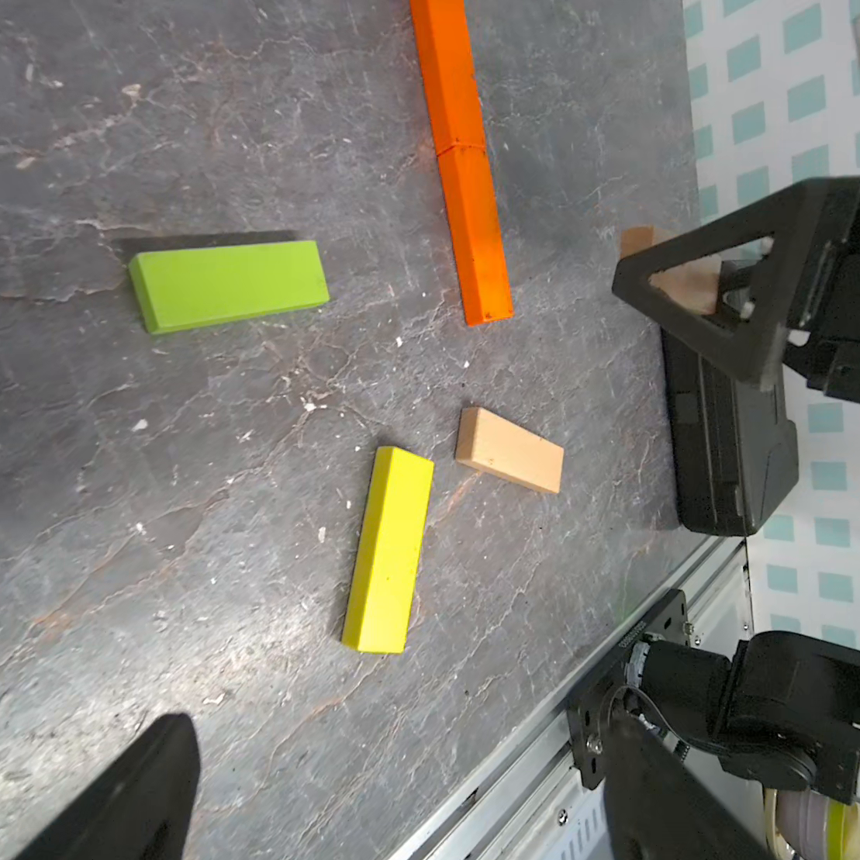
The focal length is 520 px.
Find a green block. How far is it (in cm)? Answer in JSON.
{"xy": [231, 282], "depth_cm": 19.7}
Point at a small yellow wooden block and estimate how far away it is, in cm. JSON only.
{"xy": [500, 447], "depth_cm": 30.3}
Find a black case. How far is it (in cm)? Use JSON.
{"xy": [733, 431], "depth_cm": 45.4}
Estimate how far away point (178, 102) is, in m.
0.197
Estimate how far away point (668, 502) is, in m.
0.489
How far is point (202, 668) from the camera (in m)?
0.199
